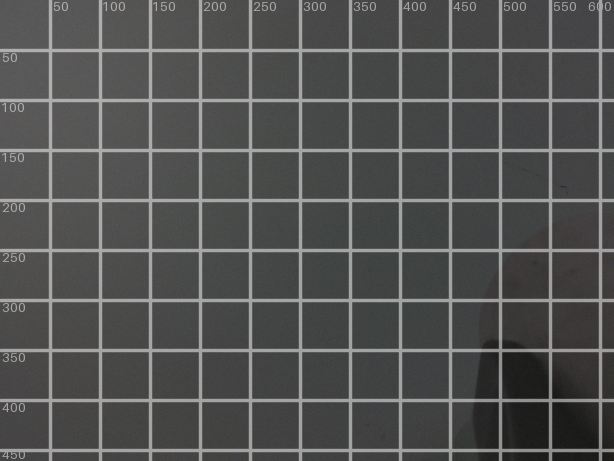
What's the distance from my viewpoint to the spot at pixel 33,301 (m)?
About 0.451 m
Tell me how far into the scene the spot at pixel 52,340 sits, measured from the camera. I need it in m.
About 0.461 m
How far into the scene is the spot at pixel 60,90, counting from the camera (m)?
About 0.435 m
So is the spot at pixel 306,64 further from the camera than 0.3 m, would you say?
Yes
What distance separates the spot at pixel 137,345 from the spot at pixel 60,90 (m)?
About 0.206 m
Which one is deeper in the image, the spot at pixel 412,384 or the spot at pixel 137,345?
The spot at pixel 412,384
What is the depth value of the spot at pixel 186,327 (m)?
About 0.485 m
